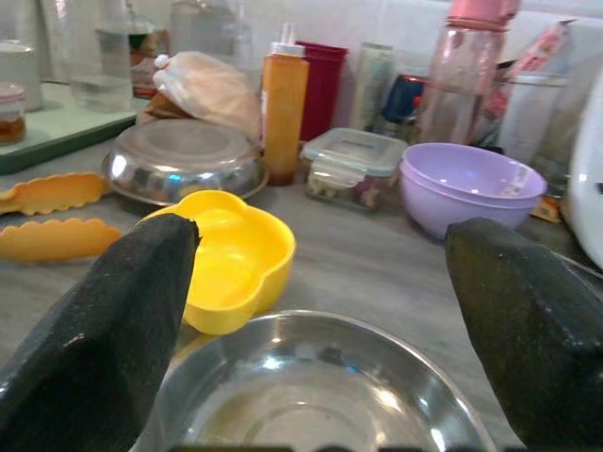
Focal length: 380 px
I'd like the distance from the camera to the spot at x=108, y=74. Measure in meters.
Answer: The distance from the camera to the spot at x=108, y=74 is 0.607 m.
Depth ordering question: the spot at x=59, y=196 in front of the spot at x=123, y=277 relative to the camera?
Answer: no
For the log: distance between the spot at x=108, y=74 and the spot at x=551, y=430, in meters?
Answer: The 3D distance between the spot at x=108, y=74 and the spot at x=551, y=430 comes to 0.698 m.
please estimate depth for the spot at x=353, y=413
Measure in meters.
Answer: The distance from the camera to the spot at x=353, y=413 is 0.212 m.
